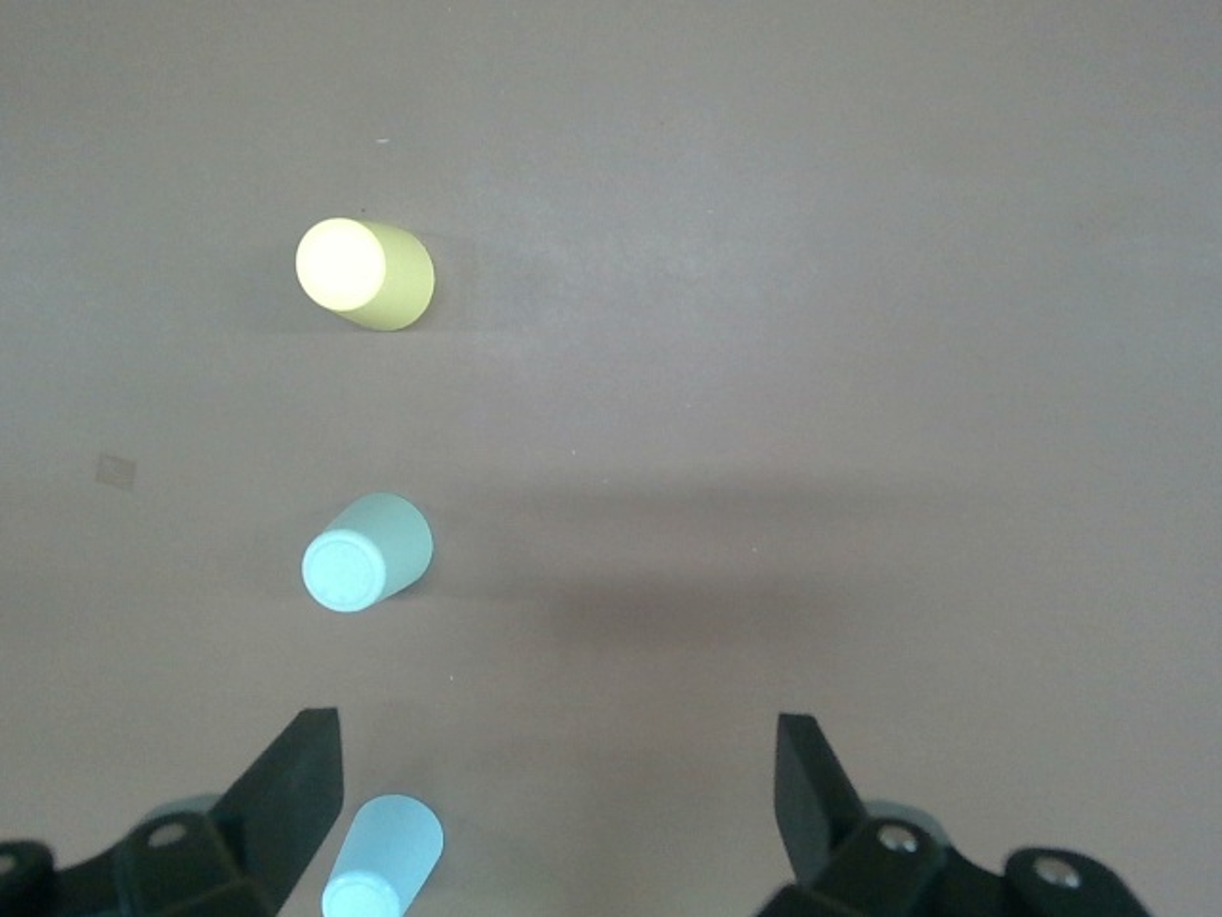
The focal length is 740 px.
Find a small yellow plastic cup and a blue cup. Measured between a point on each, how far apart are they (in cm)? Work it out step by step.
Small yellow plastic cup: pixel (363, 268), depth ≈ 44.2 cm
Blue cup: pixel (375, 549), depth ≈ 48.2 cm
Difference across the image ≈ 17.3 cm
Depth difference = 48.2 - 44.2 = 4.0 cm
Straight-line distance = sqrt(difference across the image^2 + depth difference^2) = sqrt(17.3^2 + 4.0^2) = 17.8 cm
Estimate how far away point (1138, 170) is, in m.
0.512
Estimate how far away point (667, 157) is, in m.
0.521
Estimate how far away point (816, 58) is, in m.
0.509
